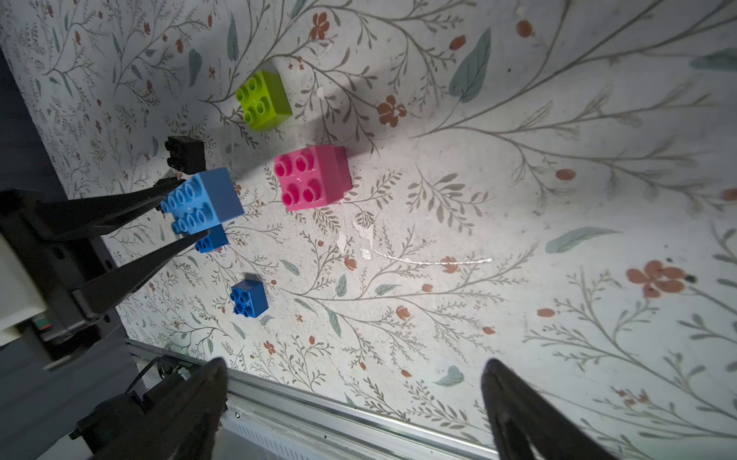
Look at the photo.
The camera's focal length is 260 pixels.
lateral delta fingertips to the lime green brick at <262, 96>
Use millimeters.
left by 74

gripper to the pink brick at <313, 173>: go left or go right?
left

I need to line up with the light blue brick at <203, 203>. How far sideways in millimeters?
left by 100

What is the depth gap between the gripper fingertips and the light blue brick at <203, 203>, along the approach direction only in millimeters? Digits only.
89

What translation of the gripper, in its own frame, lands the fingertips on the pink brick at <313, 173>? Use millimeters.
left by 26, then up by 48, then forward by 78

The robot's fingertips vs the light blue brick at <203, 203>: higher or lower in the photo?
lower

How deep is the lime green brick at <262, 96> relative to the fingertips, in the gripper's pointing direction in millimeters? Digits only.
152

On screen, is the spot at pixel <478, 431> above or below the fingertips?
below

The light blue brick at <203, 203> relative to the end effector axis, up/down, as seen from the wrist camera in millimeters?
up by 26

